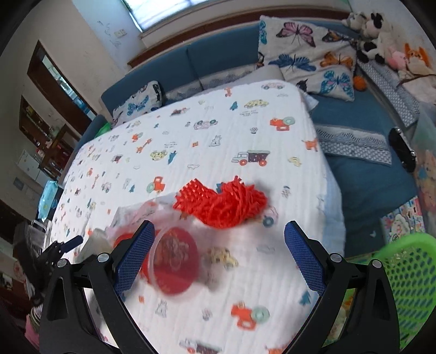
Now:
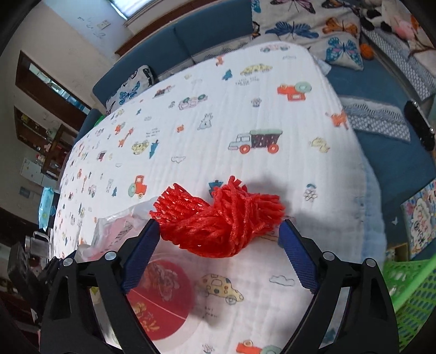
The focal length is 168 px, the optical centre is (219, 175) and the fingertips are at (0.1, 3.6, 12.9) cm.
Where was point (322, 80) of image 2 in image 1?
[304, 115]
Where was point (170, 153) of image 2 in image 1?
[186, 161]
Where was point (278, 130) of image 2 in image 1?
[267, 151]
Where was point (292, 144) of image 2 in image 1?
[276, 160]
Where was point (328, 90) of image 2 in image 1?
[307, 123]
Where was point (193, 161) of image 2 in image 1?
[205, 168]
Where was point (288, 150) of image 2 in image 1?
[273, 164]
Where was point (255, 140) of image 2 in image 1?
[250, 157]
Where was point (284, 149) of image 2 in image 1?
[270, 163]
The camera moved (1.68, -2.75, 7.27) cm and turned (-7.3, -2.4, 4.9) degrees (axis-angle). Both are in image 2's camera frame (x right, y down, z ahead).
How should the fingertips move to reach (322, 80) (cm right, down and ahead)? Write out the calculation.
Same point in image 1: (304, 115)
Lens distortion: too large to triangulate
Depth by eye: about 15.9 cm
Right of the camera: about 13.1 cm
Down from the camera: about -12.1 cm
Offset = (right, down, depth) - fingertips = (13.1, -12.1, 15.9) - (0.1, 3.6, 12.9) = (13.0, -15.7, 3.0) cm
Would the fingertips close on that exact spot? no
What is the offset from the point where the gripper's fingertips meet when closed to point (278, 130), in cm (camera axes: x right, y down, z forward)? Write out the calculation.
Same point in image 1: (267, 151)
Lens distortion: small
With the camera's turn undone = (267, 151) rotated by (7.3, 2.4, -4.9) degrees = (273, 124)
Shift in y = 124 - 130 = -6 px, too small to triangulate
Depth by eye: about 16.3 cm
Right of the camera: about 6.1 cm
Down from the camera: about -4.7 cm
Offset = (right, down, depth) - fingertips = (6.1, -4.7, 16.3) - (0.1, 3.6, 12.9) = (6.0, -8.3, 3.4) cm
Would the fingertips close on that exact spot? no
